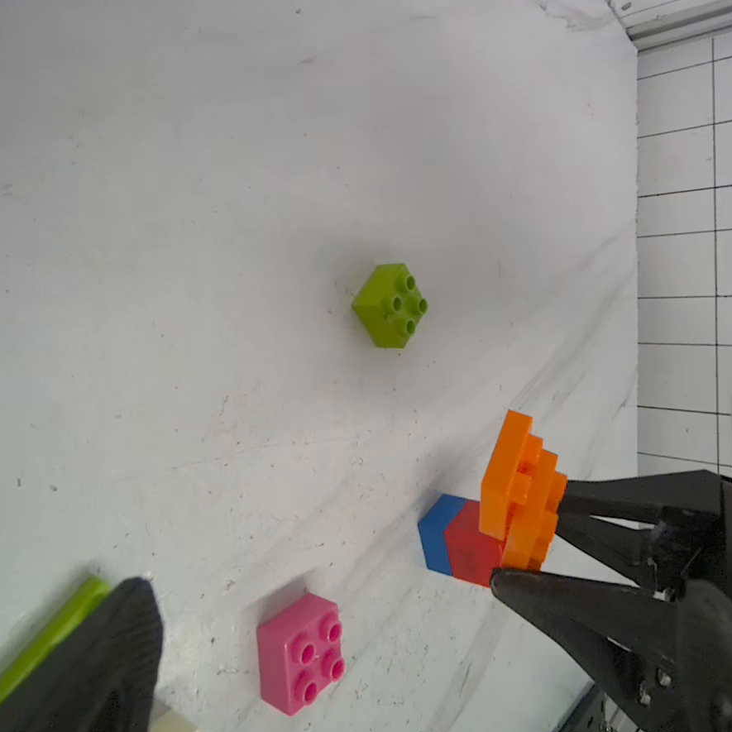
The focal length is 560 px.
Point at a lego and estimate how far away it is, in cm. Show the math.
Position in the image: (299, 637)
Endpoints: (259, 656), (341, 651)
Apparent size = √((341 - 259)² + (656 - 651)²) = 82 px
Actual size ≈ 3.7 cm
Depth = focal length × actual size / apparent size = 560 × 3.7 / 82 = 25.3 cm
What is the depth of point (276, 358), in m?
0.259
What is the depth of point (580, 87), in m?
0.597
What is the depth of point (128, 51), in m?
0.205
